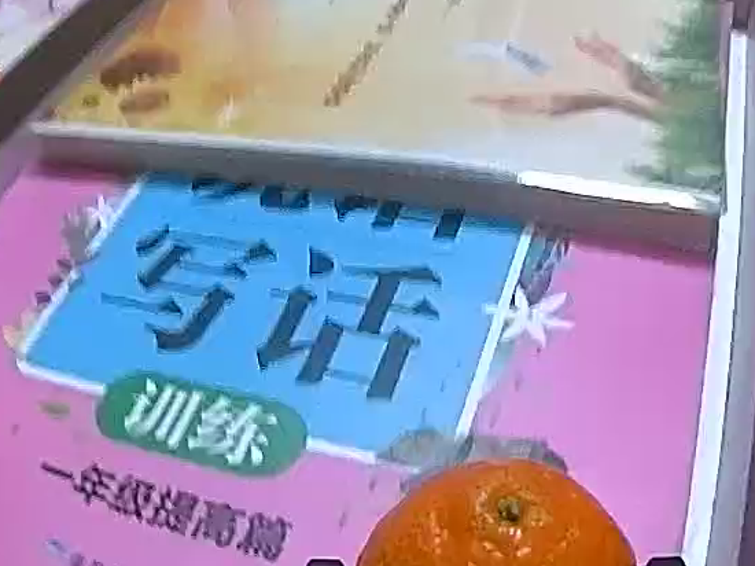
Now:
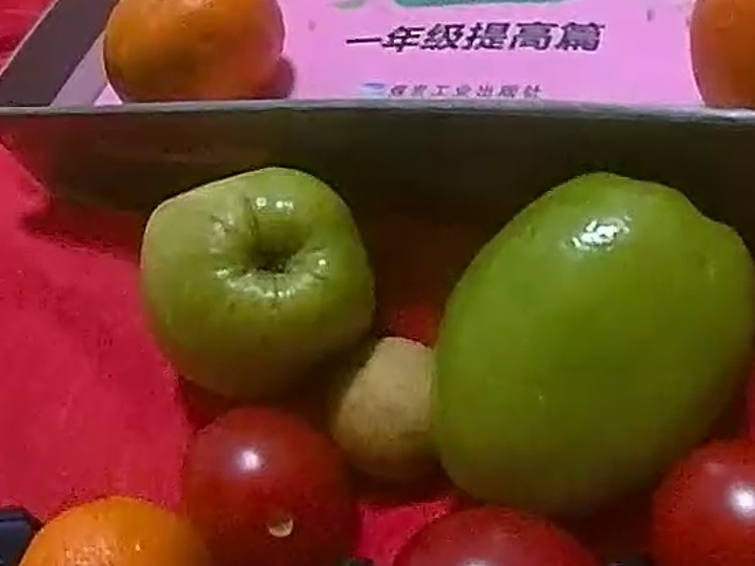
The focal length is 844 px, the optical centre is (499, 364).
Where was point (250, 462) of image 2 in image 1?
out of view
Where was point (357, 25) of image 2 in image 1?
[55, 446]
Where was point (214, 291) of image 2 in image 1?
out of view
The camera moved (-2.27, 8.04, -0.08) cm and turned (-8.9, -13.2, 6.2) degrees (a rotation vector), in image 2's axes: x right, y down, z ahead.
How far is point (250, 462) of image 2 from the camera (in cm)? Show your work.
In image 1: out of view, so can't triangulate
Depth: about 12.6 cm
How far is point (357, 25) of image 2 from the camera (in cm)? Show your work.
In image 1: (55, 446)
Lens distortion: too large to triangulate
Depth: about 19.0 cm
